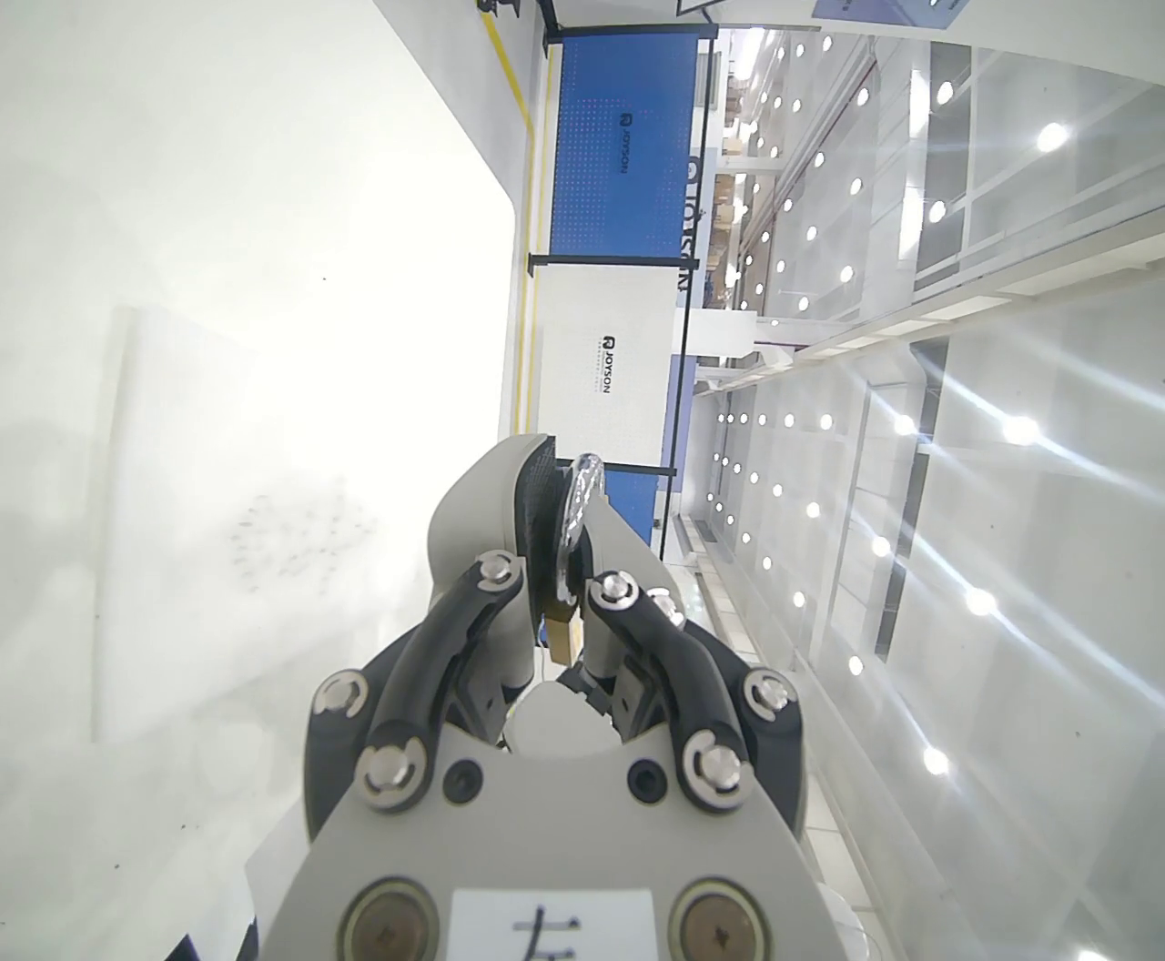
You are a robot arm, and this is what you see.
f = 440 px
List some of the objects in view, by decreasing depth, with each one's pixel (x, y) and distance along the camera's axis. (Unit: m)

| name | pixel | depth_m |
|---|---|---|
| blue partition panel | [632, 495] | 3.307 |
| white partition panel | [605, 331] | 3.118 |
| blue partition panel | [626, 105] | 2.769 |
| white foam sheet | [255, 266] | 0.233 |

